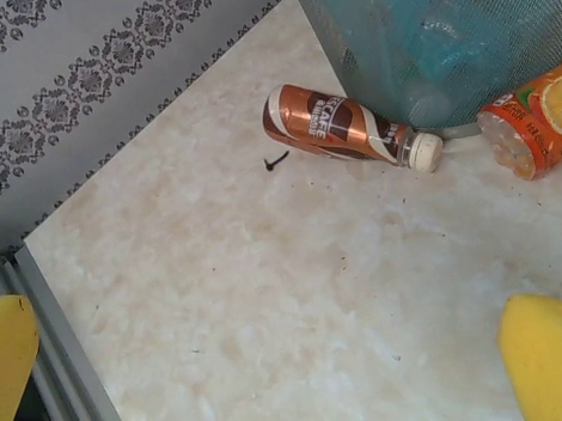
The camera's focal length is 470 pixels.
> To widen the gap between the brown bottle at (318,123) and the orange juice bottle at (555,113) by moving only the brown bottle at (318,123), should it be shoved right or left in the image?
Left.
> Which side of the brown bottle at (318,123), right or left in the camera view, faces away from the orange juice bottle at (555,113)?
Left.
